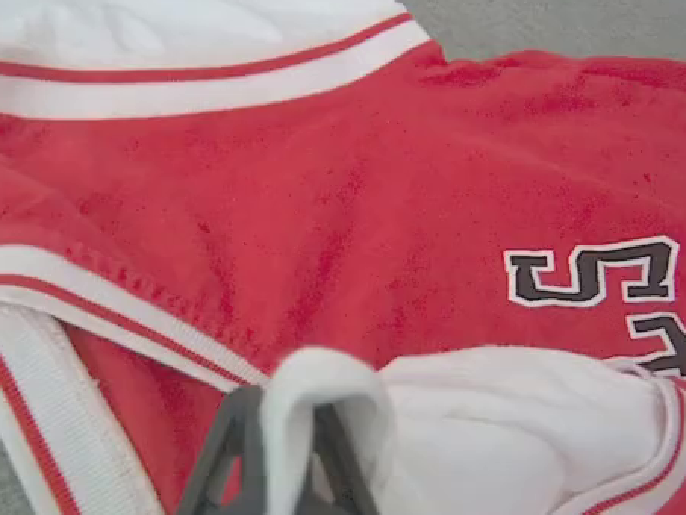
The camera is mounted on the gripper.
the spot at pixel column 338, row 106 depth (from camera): 24.9 cm.
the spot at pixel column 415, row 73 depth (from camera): 26.9 cm.
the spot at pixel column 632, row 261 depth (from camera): 25.3 cm.
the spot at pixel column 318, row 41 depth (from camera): 25.5 cm.
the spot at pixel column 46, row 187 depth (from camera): 19.2 cm.
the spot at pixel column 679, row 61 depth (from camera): 37.1 cm.
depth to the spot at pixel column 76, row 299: 16.9 cm.
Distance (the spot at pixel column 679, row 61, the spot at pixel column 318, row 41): 20.6 cm.
